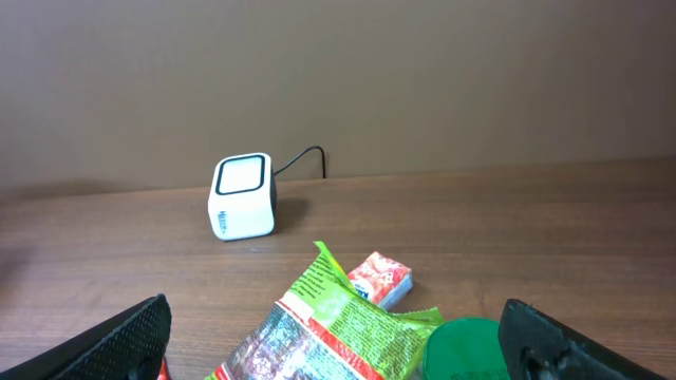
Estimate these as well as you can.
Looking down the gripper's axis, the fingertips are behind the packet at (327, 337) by 11 centimetres.
